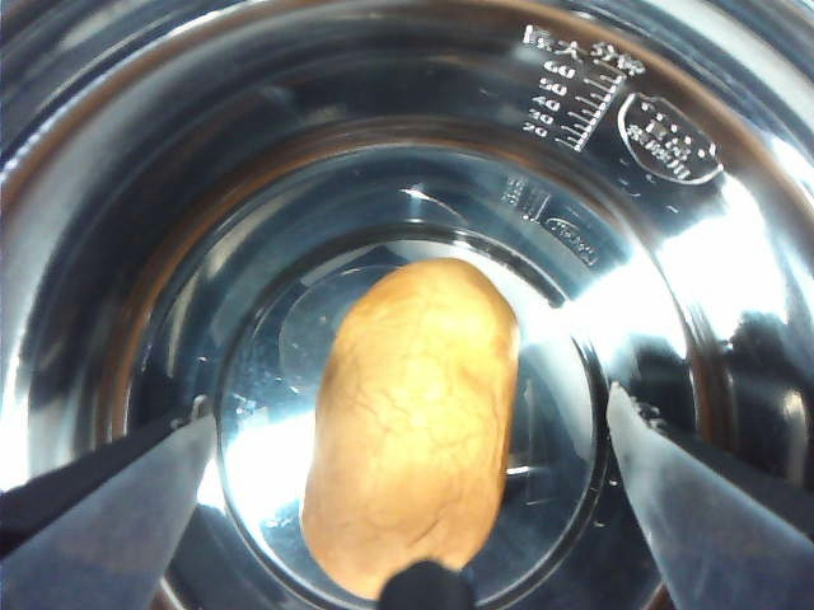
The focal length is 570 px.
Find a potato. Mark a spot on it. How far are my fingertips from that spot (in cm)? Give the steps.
Where the fingertips would meet: at (416, 413), depth ≈ 13.4 cm
Potato: at (413, 426), depth ≈ 12.7 cm
Forward = object depth − fingertip depth = 12.7 − 13.4 = -0.7 cm
Right of the fingertips ≈ -0.1 cm
Down from the fingertips ≈ 0.1 cm
Total distance = √(forward² + right² + down²) = √((-0.7)² + (-0.1)² + 0.1²) = 0.7 cm
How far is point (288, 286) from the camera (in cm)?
18.6
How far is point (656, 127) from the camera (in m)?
0.128
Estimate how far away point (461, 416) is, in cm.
12.8
